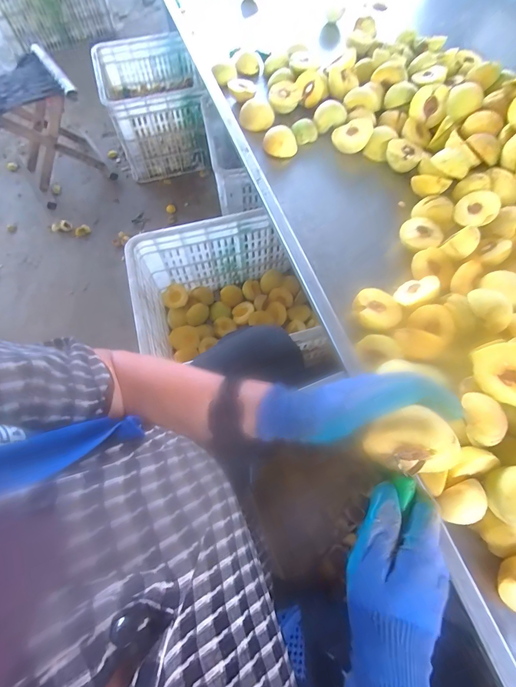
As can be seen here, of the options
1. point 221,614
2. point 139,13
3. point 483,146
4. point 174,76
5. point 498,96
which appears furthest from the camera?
point 139,13

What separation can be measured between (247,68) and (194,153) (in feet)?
1.520

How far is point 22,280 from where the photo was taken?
110.6 centimetres

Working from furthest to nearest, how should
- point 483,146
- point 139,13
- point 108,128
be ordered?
point 139,13, point 108,128, point 483,146

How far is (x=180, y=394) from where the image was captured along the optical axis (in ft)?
1.109

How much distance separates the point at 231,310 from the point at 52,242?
2.317ft

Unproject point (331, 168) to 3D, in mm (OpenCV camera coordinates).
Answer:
(153, -367, 696)

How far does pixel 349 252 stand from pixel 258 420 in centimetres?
39.4

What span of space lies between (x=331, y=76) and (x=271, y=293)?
534 millimetres

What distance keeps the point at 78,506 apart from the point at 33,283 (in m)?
1.171

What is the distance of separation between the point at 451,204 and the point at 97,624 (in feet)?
2.327

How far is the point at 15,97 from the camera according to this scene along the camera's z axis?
3.253 feet

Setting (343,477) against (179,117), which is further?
(179,117)

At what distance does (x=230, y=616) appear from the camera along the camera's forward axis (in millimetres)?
226

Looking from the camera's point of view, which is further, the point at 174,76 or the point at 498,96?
the point at 174,76

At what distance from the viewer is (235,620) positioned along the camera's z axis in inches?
8.97

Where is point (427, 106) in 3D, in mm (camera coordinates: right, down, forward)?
(352, -491, 688)

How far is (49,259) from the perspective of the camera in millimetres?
1134

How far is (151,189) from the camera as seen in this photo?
1253mm

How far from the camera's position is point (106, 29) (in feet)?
5.990

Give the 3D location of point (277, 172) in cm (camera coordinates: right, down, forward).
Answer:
(4.1, -36.0, 69.7)

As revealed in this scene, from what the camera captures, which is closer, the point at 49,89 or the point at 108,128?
the point at 49,89

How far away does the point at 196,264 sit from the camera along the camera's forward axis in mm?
903
